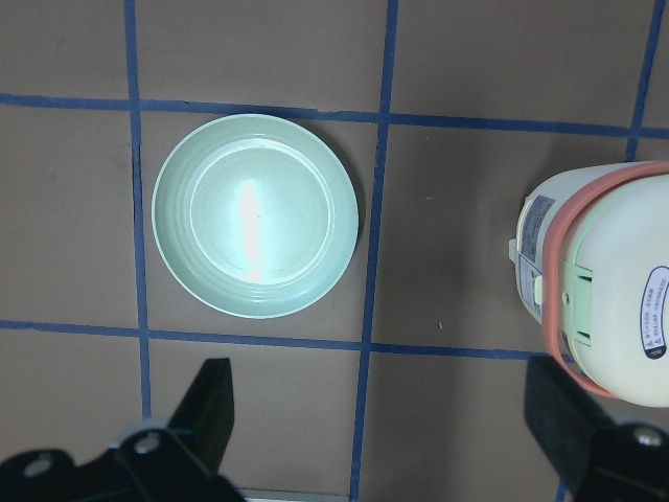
For the log: distance between the rice cooker located at x=617, y=294 and the spot at pixel x=120, y=336?
Roughly 0.465 m.

How far is the spot at pixel x=330, y=170 away from the spot at pixel x=606, y=287?
Roughly 0.265 m.

the rice cooker located at x=617, y=294 further than 0.2 m from cam
Reply YES or NO.
YES.

